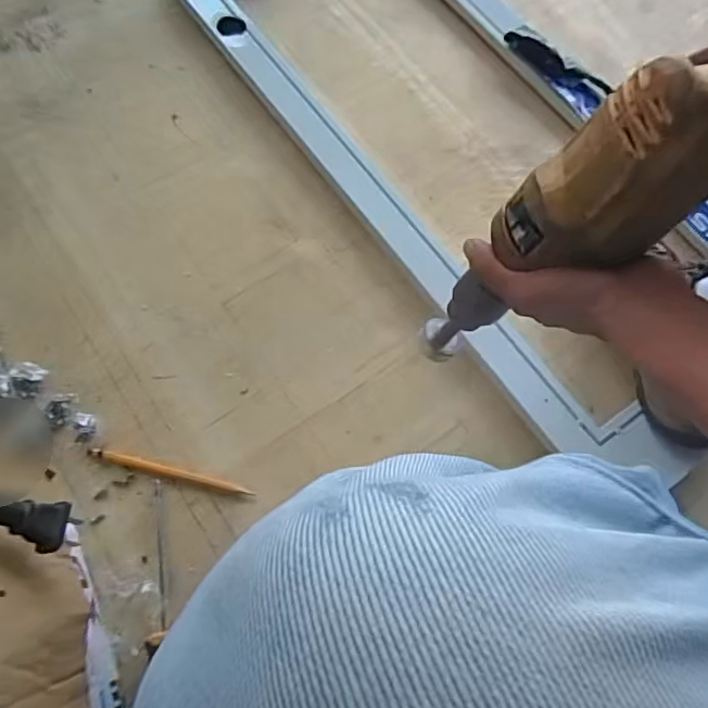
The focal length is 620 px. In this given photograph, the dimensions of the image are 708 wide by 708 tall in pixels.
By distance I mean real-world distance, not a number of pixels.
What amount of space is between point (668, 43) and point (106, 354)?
773mm

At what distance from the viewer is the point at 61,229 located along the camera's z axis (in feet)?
2.073

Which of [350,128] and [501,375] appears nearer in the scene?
[501,375]

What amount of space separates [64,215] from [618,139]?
1.789ft

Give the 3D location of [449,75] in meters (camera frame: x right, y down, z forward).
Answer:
(0.113, -0.330, 0.733)

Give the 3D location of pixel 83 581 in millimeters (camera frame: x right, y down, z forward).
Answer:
(-209, 176, 478)

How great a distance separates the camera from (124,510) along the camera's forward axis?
53.5 cm

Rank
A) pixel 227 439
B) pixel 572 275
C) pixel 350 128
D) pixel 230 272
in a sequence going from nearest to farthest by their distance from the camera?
pixel 572 275 → pixel 227 439 → pixel 230 272 → pixel 350 128

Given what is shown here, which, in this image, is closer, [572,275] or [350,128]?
[572,275]

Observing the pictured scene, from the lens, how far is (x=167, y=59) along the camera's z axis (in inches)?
28.61

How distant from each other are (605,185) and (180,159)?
499 mm

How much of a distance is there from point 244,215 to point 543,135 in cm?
35.2

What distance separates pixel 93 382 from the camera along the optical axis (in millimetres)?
575

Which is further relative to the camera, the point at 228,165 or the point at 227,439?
the point at 228,165

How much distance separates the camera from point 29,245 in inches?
24.54

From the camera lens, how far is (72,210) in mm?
645

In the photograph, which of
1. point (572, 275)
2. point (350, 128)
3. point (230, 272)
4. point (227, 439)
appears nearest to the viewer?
point (572, 275)

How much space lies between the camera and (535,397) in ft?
1.916

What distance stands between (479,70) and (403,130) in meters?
0.133

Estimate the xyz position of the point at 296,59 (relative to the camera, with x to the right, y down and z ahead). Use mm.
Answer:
(-68, -352, 739)

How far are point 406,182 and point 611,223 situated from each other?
1.194 ft

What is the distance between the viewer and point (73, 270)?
615mm

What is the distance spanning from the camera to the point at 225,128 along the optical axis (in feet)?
2.281
